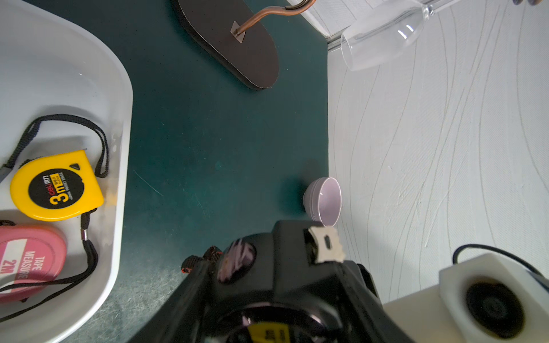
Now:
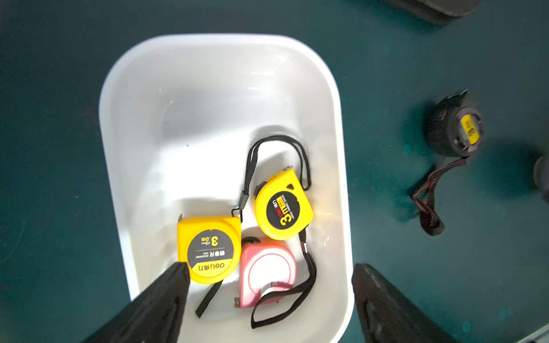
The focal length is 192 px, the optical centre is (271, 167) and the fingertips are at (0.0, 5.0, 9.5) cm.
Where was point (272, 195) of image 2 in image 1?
[44, 170]
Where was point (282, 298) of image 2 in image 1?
[35, 292]
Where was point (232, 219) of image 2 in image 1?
out of view
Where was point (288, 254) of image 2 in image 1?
[56, 240]
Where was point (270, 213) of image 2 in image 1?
[35, 189]
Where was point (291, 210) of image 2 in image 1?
[70, 190]
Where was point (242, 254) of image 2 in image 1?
out of view
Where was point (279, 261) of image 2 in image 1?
[38, 247]
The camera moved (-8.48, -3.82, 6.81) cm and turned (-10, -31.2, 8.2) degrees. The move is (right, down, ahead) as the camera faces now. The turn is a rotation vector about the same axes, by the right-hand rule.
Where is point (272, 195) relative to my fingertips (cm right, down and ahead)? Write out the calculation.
Same point in image 1: (44, 170)
Lens distortion: small
With the camera's turn undone = (44, 170) rotated by (10, 31.2, -8.2) degrees = (206, 156)
Disparity in x = 206 − 272 = -66 px
Pixels from centre = 206 − 271 = -65 px
Depth = (focal length × move right − pixels from centre × move ahead) ÷ disparity = (192 × (-8.48) − (-65) × 6.81) ÷ (-66) = (-1628.16 − (-442.65)) ÷ (-66) = -1185.51 ÷ (-66) = 18.0 cm
Right of the camera = (x − centre x) × depth ÷ focal length = (272 − 271) × 18.0 ÷ 192 = 0.1 cm
Down from the camera = (y − centre y) × depth ÷ focal length = (195 − 167) × 18.0 ÷ 192 = 2.6 cm
Offset = (right, down, depth) − fingertips = (0.1, 2.6, 18.0) − (0.0, 5.0, 9.5) = (0.1, -2.4, 8.5) cm
If I closed now, would that point be between the fingertips? no
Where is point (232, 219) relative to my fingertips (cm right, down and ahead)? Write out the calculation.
Same point in image 1: out of view, so can't triangulate
Estimated depth ≈ 17.7 cm
Right of the camera ≈ -3.7 cm
Down from the camera ≈ 4.5 cm
Offset = (right, down, depth) − fingertips = (-3.7, 4.5, 17.7) − (0.0, 5.0, 9.5) = (-3.7, -0.5, 8.2) cm
If I closed now, would that point be between the fingertips? no
